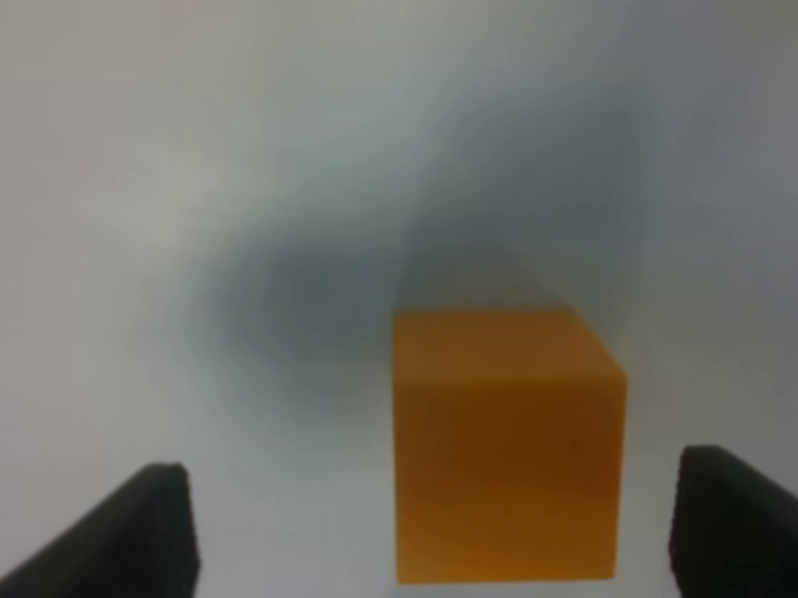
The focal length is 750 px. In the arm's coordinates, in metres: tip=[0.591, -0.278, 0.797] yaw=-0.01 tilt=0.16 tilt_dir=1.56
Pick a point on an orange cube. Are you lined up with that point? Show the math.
Orange cube: at (505, 441)
Where the gripper would land: (423, 467)
Offset right in the image ≈ 0.015 m
Offset up in the image ≈ 0.005 m
Image right, in the arm's axes = (cos(yaw), sin(yaw)) = (cos(-0.01), sin(-0.01)) = (1.000, -0.010)
Image up, in the arm's axes = (-sin(yaw), cos(yaw)) = (0.010, 1.000)
Move = offset right × image right + offset up × image up = 0.015 × (1.000, -0.010) + 0.005 × (0.010, 1.000) = (0.015, 0.005) m
Goal = tip + move = (0.591, -0.278) + (0.015, 0.005) = (0.606, -0.273) m
Length of the move = √(0.015² + 0.005²) = 0.016 m
Lined up (within 0.02 m)? 0.016 < 0.02, so yes
